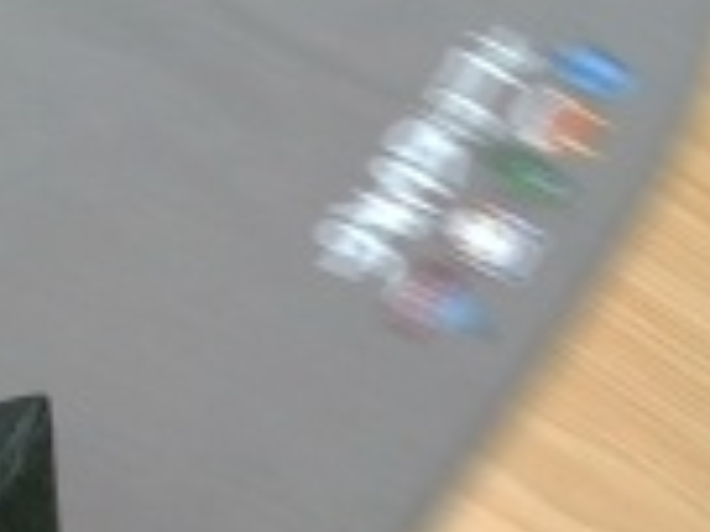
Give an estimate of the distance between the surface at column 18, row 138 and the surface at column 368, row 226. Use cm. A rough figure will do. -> about 8 centimetres
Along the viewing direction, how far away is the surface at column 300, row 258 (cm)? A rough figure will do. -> about 24 centimetres
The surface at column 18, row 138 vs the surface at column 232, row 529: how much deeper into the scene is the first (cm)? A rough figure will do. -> about 5 centimetres
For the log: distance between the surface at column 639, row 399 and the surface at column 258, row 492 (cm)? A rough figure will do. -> about 8 centimetres
